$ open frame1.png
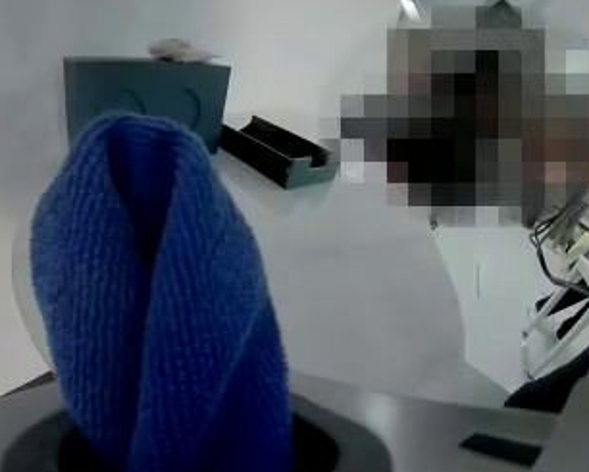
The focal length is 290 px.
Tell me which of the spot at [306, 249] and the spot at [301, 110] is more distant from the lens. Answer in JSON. {"result": "spot at [301, 110]"}
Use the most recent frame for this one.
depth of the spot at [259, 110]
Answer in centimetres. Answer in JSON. {"result_cm": 86}
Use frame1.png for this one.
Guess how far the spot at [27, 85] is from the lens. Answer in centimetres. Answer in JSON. {"result_cm": 27}
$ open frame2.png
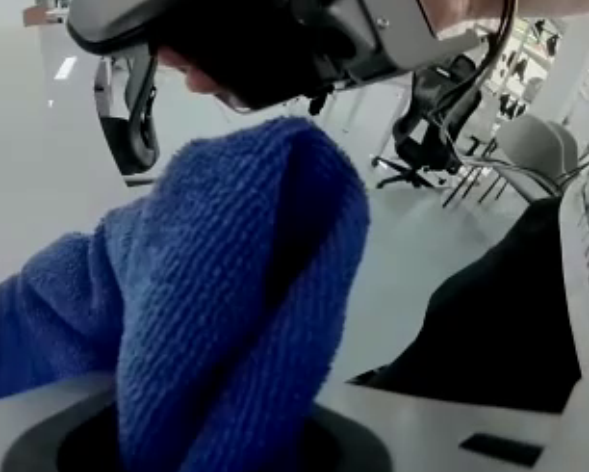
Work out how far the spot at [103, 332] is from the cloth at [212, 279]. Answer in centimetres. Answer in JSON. {"result_cm": 5}
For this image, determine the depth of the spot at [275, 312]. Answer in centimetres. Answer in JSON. {"result_cm": 7}
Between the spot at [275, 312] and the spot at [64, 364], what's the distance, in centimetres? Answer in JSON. {"result_cm": 8}
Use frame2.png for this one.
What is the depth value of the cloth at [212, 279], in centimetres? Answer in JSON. {"result_cm": 6}
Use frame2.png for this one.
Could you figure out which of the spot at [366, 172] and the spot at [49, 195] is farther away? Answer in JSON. {"result": "spot at [366, 172]"}
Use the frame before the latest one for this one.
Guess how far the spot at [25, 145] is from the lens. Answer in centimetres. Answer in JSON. {"result_cm": 31}
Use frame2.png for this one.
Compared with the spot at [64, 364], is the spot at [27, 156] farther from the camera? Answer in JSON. {"result": true}
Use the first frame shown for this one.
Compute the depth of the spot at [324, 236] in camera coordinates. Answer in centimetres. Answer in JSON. {"result_cm": 37}
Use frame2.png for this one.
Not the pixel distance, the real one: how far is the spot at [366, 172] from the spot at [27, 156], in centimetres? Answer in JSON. {"result_cm": 266}
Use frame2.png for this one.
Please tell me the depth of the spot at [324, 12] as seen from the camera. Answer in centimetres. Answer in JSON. {"result_cm": 14}
